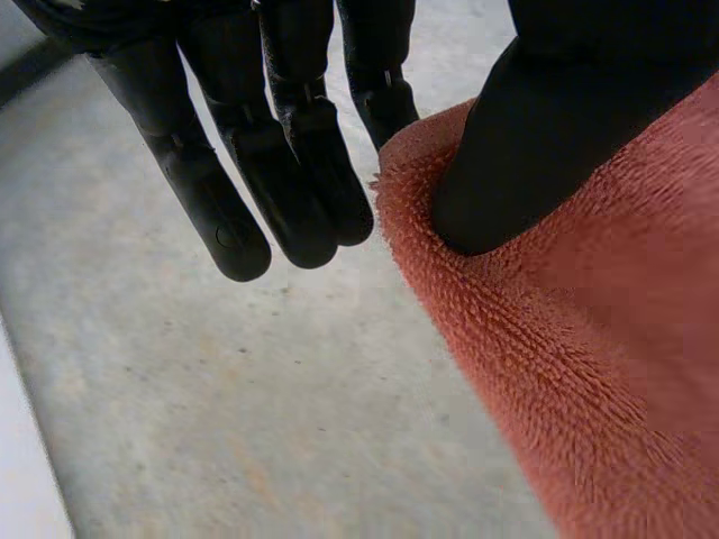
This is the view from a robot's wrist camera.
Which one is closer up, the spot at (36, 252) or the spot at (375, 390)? The spot at (375, 390)
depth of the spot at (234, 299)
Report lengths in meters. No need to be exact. 0.66 m
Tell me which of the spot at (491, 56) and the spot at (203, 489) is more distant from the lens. The spot at (491, 56)
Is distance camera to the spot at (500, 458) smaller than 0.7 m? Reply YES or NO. YES
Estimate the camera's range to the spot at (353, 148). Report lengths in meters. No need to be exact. 0.73 m
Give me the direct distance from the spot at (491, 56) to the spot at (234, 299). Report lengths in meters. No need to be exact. 0.61 m
